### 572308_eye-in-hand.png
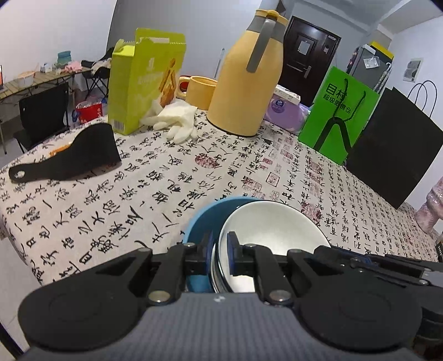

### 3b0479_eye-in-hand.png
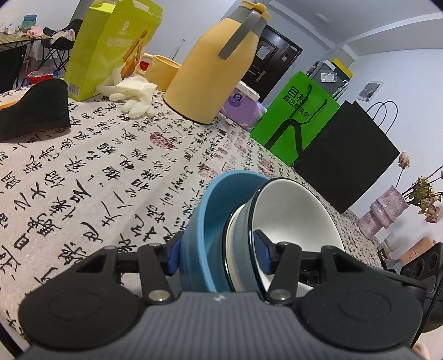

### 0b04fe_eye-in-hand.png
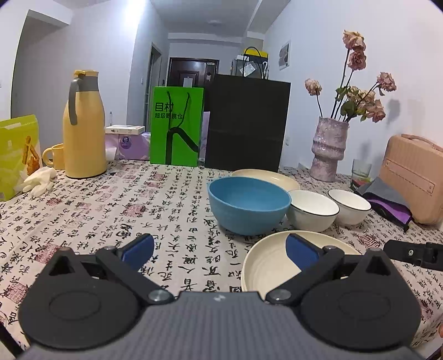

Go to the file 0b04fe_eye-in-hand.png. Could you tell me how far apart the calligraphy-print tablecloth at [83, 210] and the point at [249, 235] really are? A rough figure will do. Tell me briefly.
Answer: 339 mm
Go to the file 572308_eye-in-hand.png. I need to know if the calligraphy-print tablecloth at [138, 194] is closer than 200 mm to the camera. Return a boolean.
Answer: False
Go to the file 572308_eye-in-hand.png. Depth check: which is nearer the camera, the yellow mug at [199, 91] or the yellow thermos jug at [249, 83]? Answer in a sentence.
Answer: The yellow thermos jug is closest.
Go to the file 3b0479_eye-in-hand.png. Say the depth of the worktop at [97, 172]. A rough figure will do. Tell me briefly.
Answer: Roughly 203 mm.
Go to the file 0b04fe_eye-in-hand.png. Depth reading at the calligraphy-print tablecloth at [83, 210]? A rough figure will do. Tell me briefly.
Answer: Looks like 363 mm.
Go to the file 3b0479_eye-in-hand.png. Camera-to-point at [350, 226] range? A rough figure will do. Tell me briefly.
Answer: Roughly 669 mm from the viewpoint.
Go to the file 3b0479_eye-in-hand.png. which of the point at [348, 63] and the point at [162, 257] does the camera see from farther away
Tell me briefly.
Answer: The point at [348, 63], I'd say.
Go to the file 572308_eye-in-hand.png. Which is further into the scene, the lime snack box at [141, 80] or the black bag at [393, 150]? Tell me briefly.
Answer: The black bag.
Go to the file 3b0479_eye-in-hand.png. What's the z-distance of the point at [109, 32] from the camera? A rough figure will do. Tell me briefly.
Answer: Somewhere near 213 mm.
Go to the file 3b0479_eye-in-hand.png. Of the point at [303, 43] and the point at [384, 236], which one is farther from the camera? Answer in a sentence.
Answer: The point at [303, 43] is farther.
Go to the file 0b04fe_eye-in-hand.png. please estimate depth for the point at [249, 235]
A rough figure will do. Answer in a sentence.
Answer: It's 342 mm away.
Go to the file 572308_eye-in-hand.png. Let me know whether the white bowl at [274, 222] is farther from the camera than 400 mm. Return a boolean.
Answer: False
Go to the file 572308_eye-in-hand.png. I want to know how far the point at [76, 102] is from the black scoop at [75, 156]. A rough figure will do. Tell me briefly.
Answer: 2091 mm
